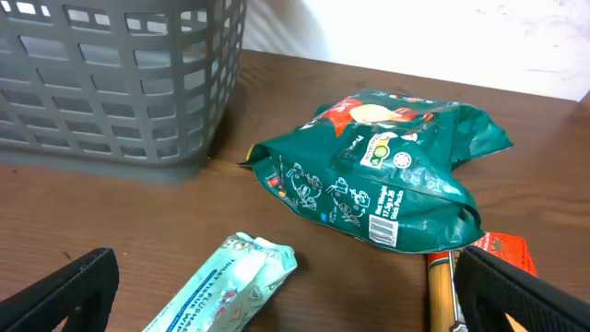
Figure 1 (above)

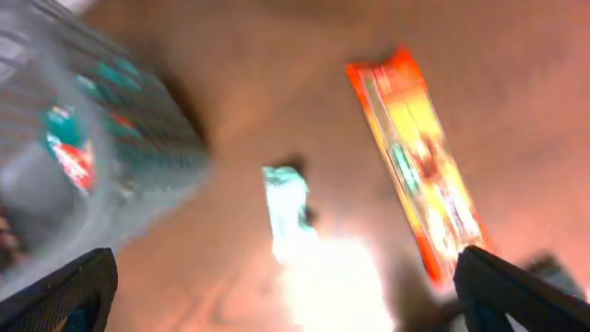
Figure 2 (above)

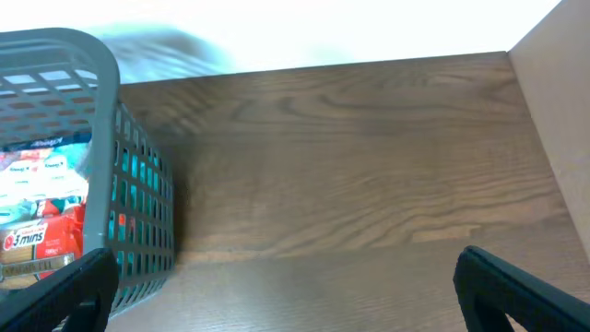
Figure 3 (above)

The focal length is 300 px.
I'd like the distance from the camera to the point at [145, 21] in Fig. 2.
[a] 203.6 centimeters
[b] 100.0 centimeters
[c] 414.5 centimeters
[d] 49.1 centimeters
[d]
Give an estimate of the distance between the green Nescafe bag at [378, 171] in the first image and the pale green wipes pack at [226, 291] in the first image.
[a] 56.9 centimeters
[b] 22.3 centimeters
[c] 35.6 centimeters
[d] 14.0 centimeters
[d]
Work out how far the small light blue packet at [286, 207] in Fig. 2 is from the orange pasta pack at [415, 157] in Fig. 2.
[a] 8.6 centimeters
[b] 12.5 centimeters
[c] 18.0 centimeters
[c]
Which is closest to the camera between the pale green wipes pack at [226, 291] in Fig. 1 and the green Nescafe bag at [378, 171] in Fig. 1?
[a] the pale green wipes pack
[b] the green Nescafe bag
[a]
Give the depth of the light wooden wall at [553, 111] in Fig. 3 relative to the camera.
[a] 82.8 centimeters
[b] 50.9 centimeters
[b]
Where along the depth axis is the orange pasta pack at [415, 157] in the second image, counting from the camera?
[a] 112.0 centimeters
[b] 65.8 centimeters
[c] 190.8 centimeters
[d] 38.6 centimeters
[d]
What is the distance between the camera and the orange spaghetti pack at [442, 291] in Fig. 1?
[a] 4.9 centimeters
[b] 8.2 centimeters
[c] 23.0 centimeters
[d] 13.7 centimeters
[c]
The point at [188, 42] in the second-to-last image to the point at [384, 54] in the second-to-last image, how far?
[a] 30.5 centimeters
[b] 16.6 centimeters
[a]
